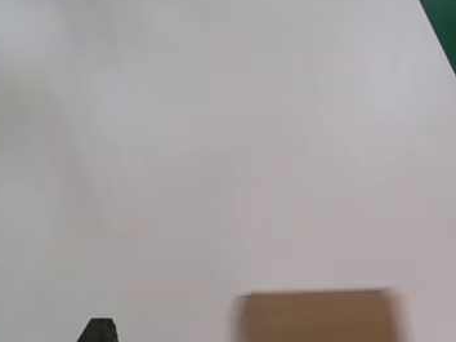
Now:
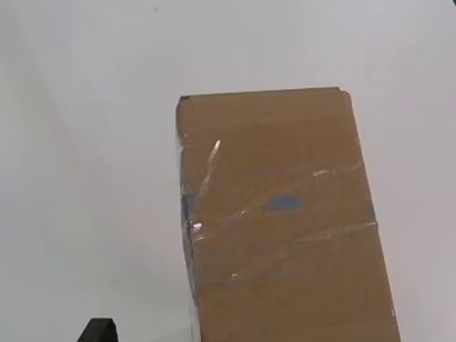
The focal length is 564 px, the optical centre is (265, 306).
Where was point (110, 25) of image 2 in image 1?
[153, 131]
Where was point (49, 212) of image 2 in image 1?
[83, 308]
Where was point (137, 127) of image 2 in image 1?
[172, 230]
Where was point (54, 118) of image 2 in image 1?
[95, 217]
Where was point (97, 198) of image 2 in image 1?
[130, 297]
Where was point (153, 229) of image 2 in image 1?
[182, 331]
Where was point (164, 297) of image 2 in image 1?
out of view
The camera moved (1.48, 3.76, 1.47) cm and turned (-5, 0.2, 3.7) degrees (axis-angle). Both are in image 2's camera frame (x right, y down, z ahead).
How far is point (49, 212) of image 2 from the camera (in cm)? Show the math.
Same point in image 1: (83, 308)
Lens distortion: small
Without the rotation = (83, 308) rotated by (5, -0.2, -3.7) degrees = (79, 271)
Disparity in y = 271 - 212 = 59 px
Pixels from centre = 271 - 306 = -35 px
Depth = (focal length × move down - pixels from centre × move ahead) / disparity = (564 × 3.76 - (-35) × 1.47) / 59 = (2120.64 - (-51.45)) / 59 = 2172.09 / 59 = 36.8 cm
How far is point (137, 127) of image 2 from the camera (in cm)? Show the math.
Same point in image 1: (172, 230)
Lens distortion: small
Without the rotation = (172, 230) rotated by (5, -0.2, -3.7) degrees = (162, 186)
Disparity in y = 186 - 127 = 59 px
Pixels from centre = 186 - 306 = -120 px
Depth = (focal length × move down - pixels from centre × move ahead) / disparity = (564 × 3.76 - (-120) × 1.47) / 59 = (2120.64 - (-176.4)) / 59 = 2297.04 / 59 = 38.9 cm
